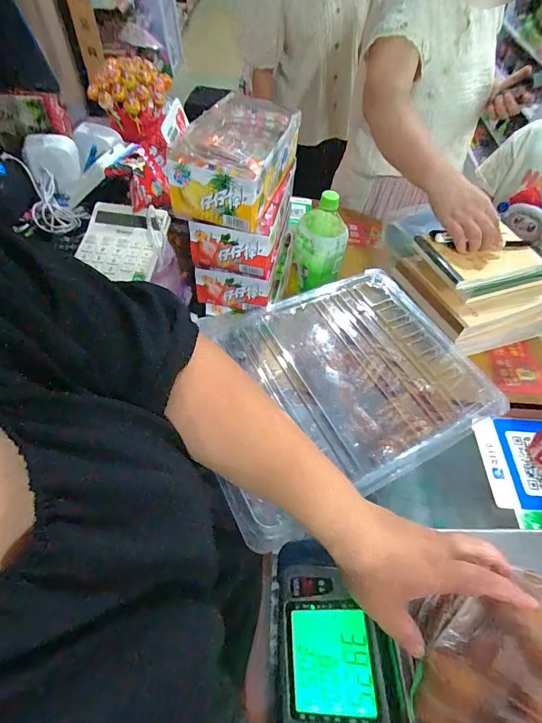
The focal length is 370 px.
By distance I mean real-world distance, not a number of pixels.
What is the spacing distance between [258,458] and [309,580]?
22.8 cm

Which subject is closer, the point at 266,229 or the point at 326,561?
the point at 326,561

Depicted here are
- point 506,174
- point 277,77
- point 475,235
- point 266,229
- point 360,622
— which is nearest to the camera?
point 360,622

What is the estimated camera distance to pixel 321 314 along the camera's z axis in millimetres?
601

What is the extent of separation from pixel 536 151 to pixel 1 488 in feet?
4.666

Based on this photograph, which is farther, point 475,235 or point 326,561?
point 475,235

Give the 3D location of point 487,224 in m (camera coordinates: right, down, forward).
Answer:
(0.366, -0.231, 0.620)

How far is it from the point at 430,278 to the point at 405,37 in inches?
19.89

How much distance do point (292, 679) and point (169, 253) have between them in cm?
58.4

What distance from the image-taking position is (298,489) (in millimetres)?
316

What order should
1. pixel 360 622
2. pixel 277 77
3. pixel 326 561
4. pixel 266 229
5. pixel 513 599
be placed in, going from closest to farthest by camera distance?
pixel 513 599 → pixel 360 622 → pixel 326 561 → pixel 266 229 → pixel 277 77

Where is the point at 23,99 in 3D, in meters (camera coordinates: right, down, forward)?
(-0.435, -0.461, 0.644)

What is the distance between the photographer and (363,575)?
300 mm

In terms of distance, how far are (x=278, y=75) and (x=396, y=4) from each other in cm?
54.9

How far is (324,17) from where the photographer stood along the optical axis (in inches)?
44.83

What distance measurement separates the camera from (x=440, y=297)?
0.659 meters

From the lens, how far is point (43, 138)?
0.656 metres

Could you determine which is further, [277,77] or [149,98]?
[277,77]

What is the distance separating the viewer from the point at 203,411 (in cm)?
32.1

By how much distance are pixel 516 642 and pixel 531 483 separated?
1.209ft

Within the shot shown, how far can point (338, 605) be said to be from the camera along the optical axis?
0.425 m

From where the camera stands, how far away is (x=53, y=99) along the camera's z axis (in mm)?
650

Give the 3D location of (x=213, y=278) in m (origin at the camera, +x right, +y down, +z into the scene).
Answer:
(-0.094, -0.135, 0.597)
